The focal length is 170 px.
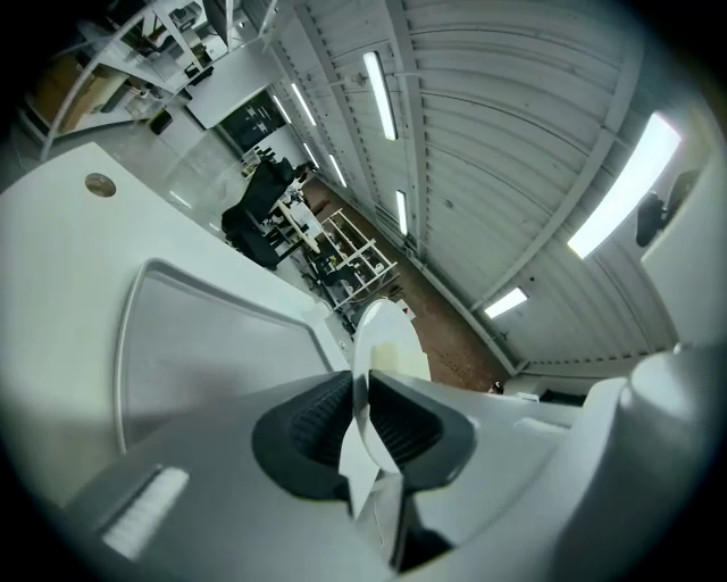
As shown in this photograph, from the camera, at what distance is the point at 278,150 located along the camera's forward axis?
392.9 centimetres

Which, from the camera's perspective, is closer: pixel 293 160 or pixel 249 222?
pixel 249 222

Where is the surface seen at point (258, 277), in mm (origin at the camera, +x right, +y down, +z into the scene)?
(-265, -26, 408)

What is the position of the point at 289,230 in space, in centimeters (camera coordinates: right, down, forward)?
(-90.8, -73.6, 203.2)

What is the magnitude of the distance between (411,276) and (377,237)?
137.8 cm

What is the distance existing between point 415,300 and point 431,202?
7.182ft

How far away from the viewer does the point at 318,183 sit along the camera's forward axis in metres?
4.688

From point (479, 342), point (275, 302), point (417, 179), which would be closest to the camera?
point (275, 302)

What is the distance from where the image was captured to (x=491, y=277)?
2369 millimetres

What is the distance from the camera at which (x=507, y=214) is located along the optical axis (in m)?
1.459

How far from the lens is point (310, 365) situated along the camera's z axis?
31.1 cm

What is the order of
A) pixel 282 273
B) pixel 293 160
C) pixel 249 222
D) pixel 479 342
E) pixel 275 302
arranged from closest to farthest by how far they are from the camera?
pixel 275 302 → pixel 249 222 → pixel 282 273 → pixel 479 342 → pixel 293 160

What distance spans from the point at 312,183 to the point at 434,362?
19.274ft

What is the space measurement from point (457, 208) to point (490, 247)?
71.0cm

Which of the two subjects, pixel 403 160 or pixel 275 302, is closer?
pixel 275 302

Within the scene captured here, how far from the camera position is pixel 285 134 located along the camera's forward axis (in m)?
3.793

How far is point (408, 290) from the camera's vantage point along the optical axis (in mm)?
4012

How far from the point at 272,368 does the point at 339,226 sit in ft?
15.078

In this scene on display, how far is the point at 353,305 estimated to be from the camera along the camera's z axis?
412.5 cm

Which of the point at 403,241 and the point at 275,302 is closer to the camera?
the point at 275,302

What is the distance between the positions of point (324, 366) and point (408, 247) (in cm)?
419.0

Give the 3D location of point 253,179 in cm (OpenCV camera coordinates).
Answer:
(-76.1, -77.9, 99.0)

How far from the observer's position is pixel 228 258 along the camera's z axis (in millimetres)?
329
